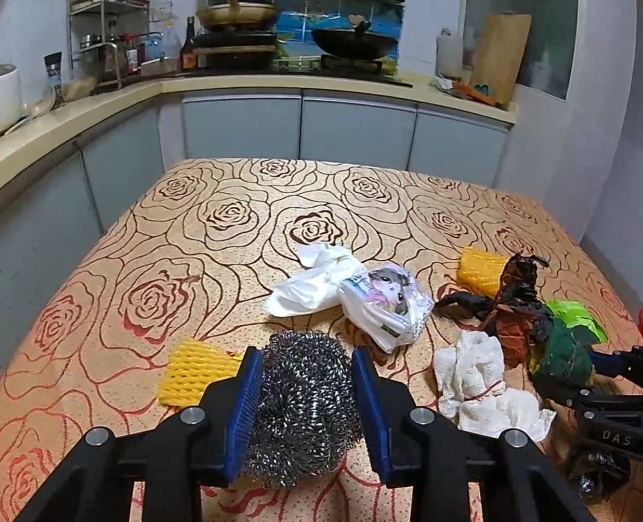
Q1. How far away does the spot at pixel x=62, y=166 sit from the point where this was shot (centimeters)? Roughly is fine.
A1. 40 cm

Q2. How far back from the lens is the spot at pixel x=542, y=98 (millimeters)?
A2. 753 mm

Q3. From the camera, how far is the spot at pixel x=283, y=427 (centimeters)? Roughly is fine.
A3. 11 cm

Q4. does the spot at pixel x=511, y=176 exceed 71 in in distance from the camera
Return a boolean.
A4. false

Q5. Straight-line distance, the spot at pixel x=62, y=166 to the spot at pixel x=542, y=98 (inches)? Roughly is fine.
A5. 50 in

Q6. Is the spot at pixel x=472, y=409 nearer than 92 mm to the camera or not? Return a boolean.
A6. false

